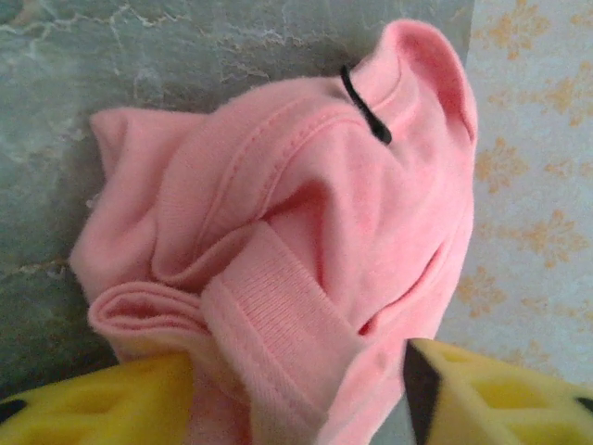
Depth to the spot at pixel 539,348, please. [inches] Maybe 15 inches.
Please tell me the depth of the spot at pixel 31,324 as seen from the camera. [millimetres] Somewhere near 76 millimetres.
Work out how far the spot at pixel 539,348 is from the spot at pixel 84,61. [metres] It comes to 0.47 metres.
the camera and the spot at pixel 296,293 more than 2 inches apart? yes
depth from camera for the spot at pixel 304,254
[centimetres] The depth is 7 centimetres.
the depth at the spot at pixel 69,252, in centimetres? Maybe 8 centimetres.
